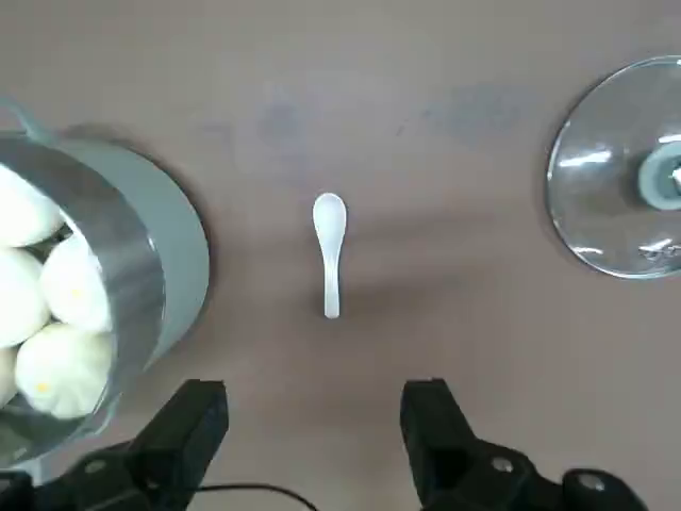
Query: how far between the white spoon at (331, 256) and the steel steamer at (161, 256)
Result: 18.5 cm
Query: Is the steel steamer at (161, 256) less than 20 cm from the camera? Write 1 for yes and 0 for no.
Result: 0
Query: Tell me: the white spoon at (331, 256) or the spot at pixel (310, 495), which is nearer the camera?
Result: The white spoon at (331, 256)
